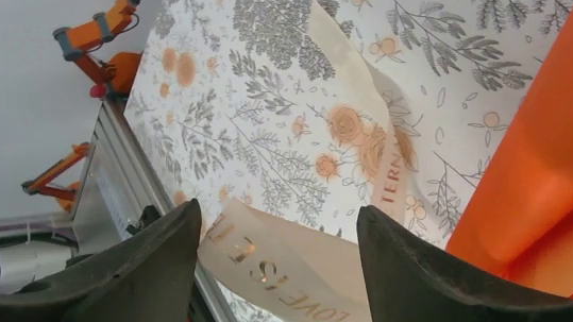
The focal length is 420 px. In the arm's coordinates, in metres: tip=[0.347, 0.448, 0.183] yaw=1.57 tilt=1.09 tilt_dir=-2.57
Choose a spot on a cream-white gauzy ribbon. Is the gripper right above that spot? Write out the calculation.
Cream-white gauzy ribbon: pixel (300, 272)
Where the gripper would land: (468, 184)
Offset right in the picture ≈ 0.008 m (measured in the arm's xy plane; from this camera angle, the point appears left of the landing spot)
Offset up in the picture ≈ -0.021 m
Picture right, in the arm's axes = (cos(yaw), sin(yaw)) = (cos(1.57), sin(1.57)) = (0.001, 1.000)
Picture up, in the arm's axes = (-sin(yaw), cos(yaw)) = (-1.000, 0.001)
Move = offset right × picture right + offset up × picture up = 0.008 × (0.001, 1.000) + (-0.021) × (-1.000, 0.001) = (0.021, 0.008) m
New position = tip + move = (0.347, 0.448) + (0.021, 0.008) = (0.368, 0.456) m
Distance to move = √(0.021² + 0.008²) = 0.022 m
Lined up (within 0.02 m)? 0.022 ≥ 0.02, so no
